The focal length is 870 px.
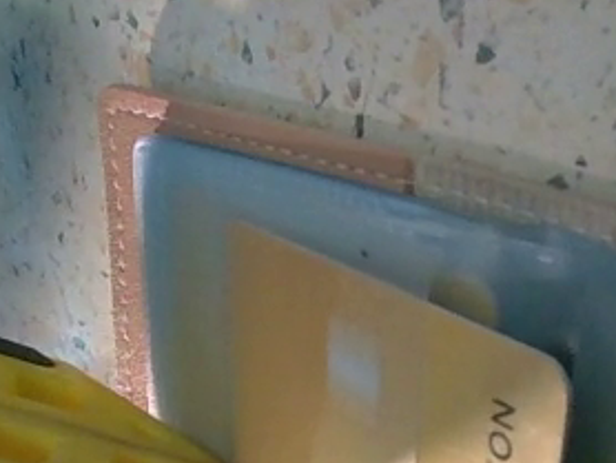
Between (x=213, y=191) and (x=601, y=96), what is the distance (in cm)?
5.2

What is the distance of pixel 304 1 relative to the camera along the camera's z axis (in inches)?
4.02

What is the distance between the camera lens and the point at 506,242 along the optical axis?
7.9 centimetres

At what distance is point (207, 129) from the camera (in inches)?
4.75

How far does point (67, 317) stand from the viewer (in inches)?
6.64

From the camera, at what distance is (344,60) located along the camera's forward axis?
0.099 m

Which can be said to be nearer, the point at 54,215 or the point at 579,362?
the point at 579,362

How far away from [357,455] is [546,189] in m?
0.035

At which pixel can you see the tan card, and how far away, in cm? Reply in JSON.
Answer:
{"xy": [371, 408], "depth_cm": 9.0}

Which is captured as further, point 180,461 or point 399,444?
point 180,461

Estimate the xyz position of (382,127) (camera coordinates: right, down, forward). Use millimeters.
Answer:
(8, -11, 96)

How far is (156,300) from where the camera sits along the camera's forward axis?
0.127m

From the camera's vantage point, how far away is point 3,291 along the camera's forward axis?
18.9 centimetres

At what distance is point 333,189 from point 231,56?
28mm

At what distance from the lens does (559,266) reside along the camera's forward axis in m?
0.074

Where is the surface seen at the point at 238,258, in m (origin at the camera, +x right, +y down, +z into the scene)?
(-0.008, 0.003, 0.108)

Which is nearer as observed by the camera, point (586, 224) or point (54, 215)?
point (586, 224)

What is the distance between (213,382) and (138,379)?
0.034m
